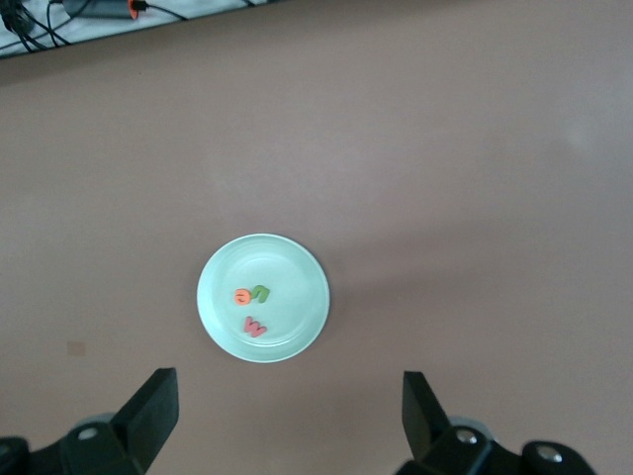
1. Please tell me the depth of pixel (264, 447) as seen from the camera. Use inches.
24.6 inches
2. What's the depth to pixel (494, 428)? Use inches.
23.9 inches
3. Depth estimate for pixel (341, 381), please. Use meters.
0.610 meters
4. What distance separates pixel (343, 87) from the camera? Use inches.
22.4 inches
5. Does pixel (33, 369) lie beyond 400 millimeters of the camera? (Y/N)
Y
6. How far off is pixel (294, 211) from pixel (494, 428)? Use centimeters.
47.0 centimeters
